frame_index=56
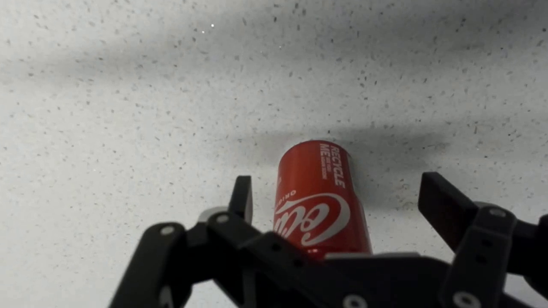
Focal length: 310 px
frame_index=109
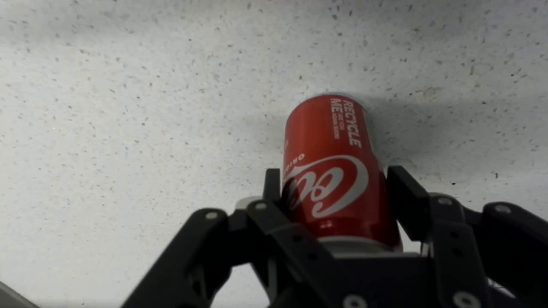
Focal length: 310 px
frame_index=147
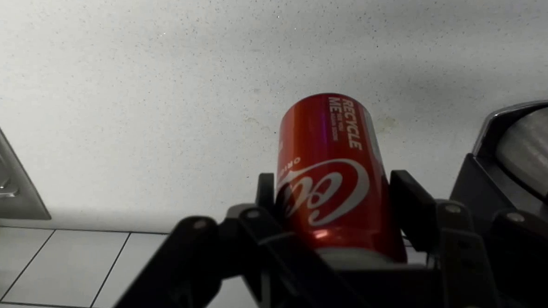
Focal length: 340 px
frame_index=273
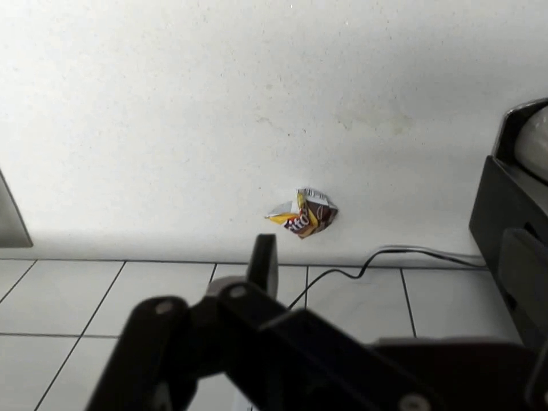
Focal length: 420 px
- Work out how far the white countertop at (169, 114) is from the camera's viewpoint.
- about 752 millimetres
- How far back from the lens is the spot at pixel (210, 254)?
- about 923 millimetres
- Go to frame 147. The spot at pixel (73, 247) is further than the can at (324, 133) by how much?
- about 650 millimetres
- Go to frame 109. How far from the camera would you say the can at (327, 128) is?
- about 169 millimetres
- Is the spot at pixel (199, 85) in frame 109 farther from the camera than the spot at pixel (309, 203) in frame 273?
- no
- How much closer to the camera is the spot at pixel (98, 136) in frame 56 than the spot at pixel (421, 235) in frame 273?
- 602 millimetres
